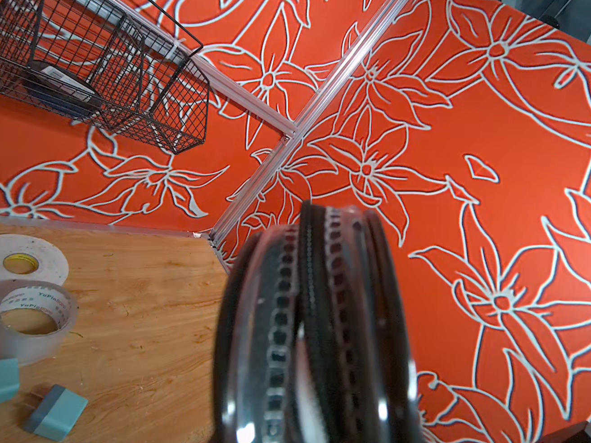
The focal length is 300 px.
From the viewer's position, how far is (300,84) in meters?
0.79

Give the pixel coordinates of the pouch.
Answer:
(310, 333)

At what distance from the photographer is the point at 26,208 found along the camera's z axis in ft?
2.01

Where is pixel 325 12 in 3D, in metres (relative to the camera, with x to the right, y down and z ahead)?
(0.073, -0.463, 0.678)

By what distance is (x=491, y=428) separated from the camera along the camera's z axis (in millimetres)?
582

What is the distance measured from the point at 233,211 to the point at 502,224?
2.385 feet

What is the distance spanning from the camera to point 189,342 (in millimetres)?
632

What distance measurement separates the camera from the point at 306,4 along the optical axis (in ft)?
2.09

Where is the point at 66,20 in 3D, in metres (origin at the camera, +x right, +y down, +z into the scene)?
(-0.323, -0.269, 0.446)

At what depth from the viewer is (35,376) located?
0.44 m

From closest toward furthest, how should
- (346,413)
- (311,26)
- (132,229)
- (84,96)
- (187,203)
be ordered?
(346,413) < (84,96) < (311,26) < (132,229) < (187,203)

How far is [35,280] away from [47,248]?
109mm

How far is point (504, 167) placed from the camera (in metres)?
0.60

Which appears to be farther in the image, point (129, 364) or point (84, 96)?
point (129, 364)

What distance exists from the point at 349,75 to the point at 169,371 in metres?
0.77

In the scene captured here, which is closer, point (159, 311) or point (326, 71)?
point (159, 311)

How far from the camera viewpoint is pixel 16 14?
0.40 meters

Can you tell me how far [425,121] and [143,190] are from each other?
688 mm
